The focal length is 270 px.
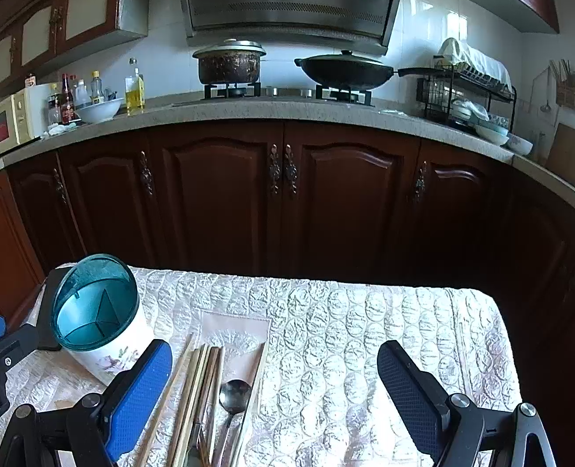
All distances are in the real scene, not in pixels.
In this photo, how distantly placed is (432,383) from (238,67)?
94.8cm

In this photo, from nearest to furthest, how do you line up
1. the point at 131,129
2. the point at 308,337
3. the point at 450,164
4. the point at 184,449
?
1. the point at 184,449
2. the point at 308,337
3. the point at 131,129
4. the point at 450,164

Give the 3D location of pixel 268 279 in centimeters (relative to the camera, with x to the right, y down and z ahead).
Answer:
(-2.8, 6.8, 40.1)

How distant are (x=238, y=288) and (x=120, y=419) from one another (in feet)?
1.076

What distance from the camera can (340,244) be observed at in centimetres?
90.0

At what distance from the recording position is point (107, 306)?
285mm

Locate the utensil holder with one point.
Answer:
(105,331)

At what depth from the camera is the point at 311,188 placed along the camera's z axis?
80.2 centimetres

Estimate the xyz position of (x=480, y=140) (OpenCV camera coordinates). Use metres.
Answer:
(0.618, -0.320, 0.678)

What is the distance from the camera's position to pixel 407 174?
769 millimetres

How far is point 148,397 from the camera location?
0.078 metres

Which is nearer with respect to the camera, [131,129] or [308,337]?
[308,337]

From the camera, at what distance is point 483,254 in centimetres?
90.1

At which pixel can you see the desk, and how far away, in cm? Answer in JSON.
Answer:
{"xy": [356, 331], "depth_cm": 35.2}

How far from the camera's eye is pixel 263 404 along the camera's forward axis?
0.901 feet

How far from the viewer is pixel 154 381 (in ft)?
0.278

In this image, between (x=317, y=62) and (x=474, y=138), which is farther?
(x=317, y=62)

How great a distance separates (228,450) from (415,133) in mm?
827

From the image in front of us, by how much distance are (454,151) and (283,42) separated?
0.863 meters
